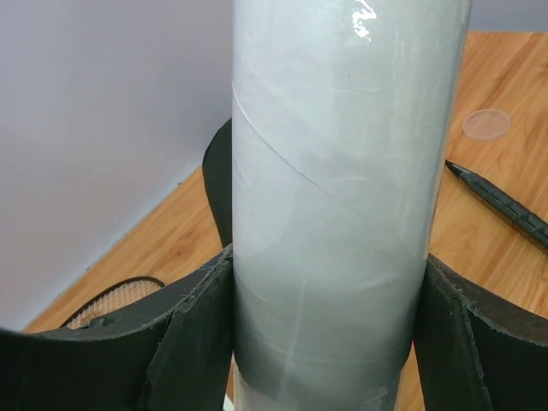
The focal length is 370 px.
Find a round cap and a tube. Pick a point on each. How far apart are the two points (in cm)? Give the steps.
Round cap: pixel (487, 122), depth ≈ 55.7 cm
Tube: pixel (346, 66), depth ≈ 7.9 cm
Offset across the image ≈ 25.6 cm
Depth offset = 55.7 - 7.9 = 47.8 cm
Straight-line distance = √(offset across the image² + depth offset²) = √(25.6² + 47.8²) = 54.2 cm
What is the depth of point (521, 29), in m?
0.740
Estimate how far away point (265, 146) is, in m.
0.089
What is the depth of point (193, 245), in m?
0.595
